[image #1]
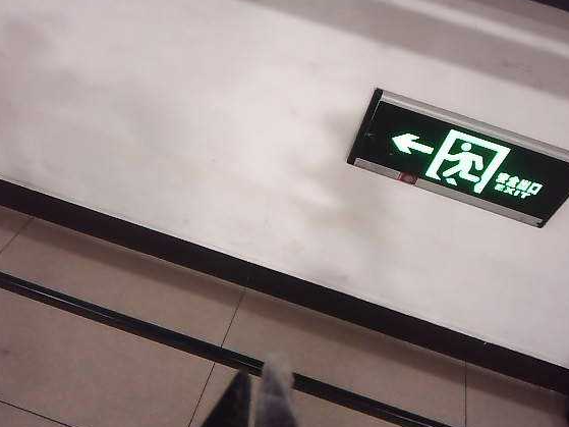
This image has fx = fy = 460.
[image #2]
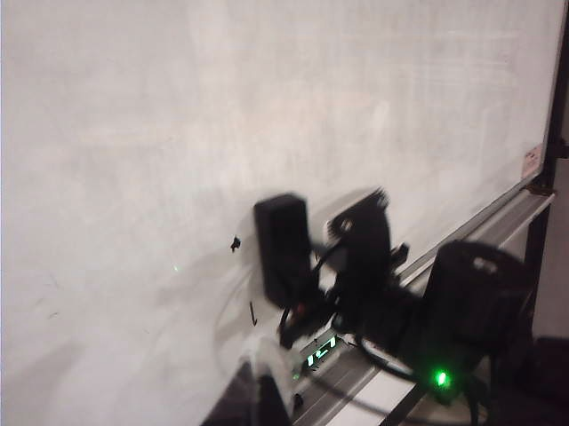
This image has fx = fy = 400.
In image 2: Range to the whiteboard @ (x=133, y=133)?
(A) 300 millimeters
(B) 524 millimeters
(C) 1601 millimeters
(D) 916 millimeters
(A)
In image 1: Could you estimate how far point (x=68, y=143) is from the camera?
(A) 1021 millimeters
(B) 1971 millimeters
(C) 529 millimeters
(A)
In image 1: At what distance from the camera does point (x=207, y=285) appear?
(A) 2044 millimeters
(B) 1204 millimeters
(B)
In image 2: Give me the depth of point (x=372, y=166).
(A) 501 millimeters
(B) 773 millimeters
(A)
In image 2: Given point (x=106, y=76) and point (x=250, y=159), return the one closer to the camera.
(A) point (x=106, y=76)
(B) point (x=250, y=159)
(A)
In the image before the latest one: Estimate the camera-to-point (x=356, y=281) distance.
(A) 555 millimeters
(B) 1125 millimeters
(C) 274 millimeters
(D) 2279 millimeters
(B)
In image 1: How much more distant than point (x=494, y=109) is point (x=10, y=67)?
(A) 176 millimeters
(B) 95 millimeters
(A)
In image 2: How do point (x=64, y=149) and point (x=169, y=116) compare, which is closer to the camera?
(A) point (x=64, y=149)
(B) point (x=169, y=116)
(A)
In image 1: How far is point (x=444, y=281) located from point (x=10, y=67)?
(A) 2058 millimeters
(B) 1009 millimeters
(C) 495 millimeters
(B)
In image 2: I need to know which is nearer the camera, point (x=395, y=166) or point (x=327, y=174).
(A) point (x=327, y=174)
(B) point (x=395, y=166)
(A)
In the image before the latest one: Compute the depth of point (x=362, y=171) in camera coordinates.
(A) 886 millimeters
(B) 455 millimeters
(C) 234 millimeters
(A)
